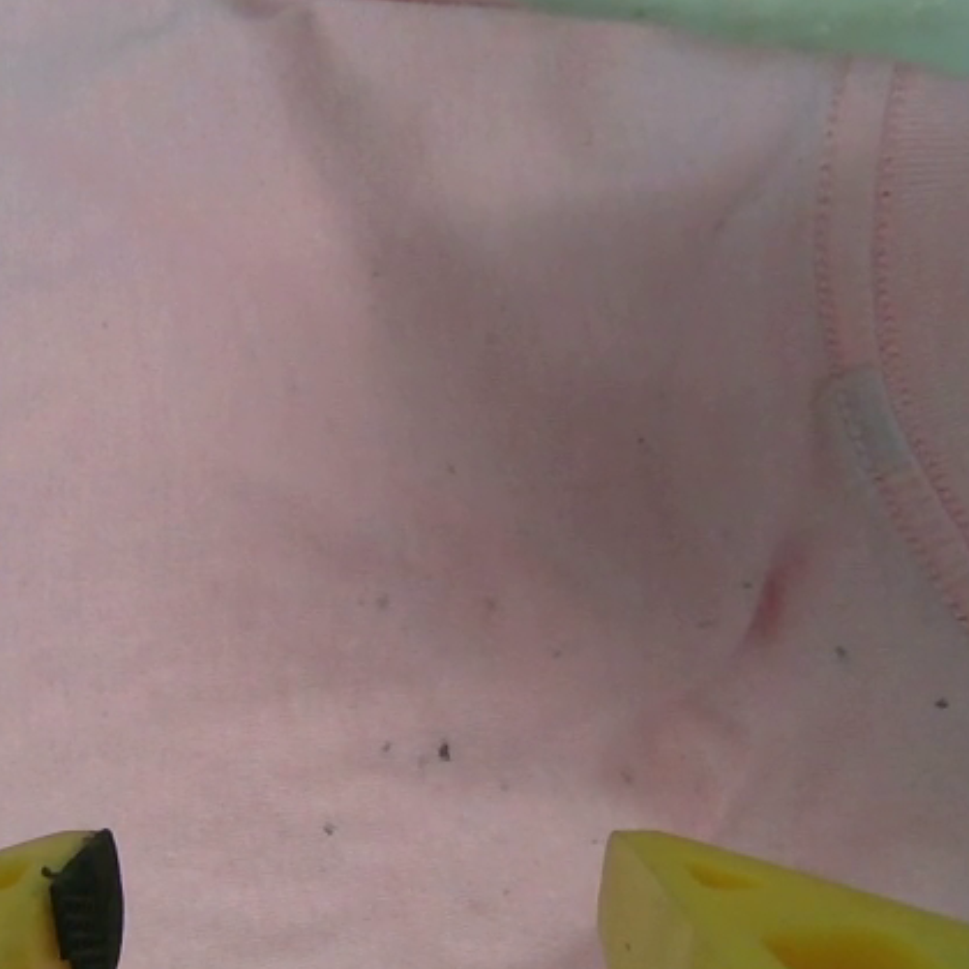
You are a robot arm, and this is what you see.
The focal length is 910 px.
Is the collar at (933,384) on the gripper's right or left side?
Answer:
Right
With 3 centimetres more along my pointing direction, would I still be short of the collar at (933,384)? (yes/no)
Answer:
Yes
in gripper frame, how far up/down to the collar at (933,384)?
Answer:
Up: 3.2 centimetres
